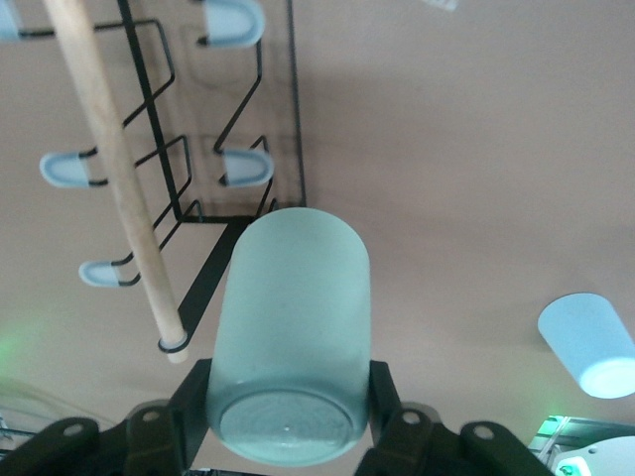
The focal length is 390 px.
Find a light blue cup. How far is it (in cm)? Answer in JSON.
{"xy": [288, 404], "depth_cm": 12.0}
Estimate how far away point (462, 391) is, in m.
0.504
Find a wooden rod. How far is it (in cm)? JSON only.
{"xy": [69, 15], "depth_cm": 14.4}
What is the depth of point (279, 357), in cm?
12.1
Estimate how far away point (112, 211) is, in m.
0.399
